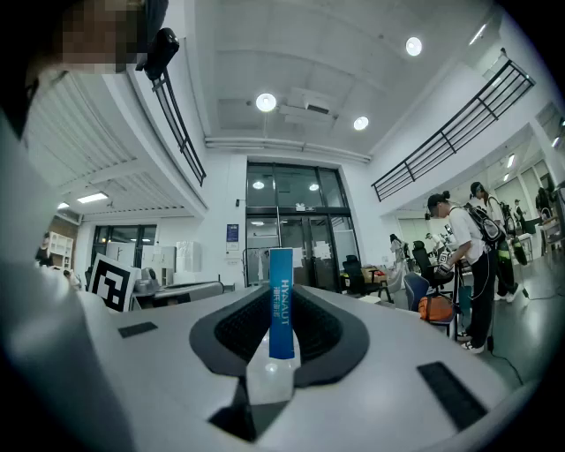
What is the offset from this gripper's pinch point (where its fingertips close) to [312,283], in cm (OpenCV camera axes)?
(78.4, 157.0, 321.9)

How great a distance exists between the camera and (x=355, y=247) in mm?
3913

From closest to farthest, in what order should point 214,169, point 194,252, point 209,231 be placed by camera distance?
point 194,252, point 209,231, point 214,169

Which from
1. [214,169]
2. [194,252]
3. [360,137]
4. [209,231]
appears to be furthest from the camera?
[360,137]

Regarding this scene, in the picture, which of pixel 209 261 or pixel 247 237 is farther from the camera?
pixel 247 237

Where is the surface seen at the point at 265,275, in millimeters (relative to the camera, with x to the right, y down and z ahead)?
(-428, 1308, 3141)

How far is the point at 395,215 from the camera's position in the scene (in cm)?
427.0

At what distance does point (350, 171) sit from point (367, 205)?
4.501 feet

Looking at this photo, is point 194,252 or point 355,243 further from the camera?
point 355,243

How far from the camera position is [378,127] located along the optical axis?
141.84 inches

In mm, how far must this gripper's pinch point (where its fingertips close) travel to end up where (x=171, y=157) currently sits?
2231

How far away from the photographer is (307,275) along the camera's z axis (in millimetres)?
3365

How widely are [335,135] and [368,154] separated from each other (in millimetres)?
1467

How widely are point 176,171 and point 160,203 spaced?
1671 mm

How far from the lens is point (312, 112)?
10.069 ft

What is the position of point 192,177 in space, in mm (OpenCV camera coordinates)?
(-1616, -822, 2081)

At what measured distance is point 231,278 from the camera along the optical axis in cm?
275.3

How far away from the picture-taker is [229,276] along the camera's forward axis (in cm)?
275.5

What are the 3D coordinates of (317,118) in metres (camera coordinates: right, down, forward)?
(1.010, -3.034, 3.270)

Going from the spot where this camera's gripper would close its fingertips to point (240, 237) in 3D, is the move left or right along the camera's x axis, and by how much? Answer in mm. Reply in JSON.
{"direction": "left", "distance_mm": 987}

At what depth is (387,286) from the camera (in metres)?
1.360

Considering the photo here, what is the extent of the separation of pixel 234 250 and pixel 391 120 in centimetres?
641.2

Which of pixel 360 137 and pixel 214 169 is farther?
pixel 360 137

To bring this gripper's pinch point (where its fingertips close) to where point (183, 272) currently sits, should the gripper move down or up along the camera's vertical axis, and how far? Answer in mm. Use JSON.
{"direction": "down", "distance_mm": 949}

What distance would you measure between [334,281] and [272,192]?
123.48 inches

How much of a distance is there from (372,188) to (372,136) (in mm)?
2035

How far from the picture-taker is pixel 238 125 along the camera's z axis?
375.5cm
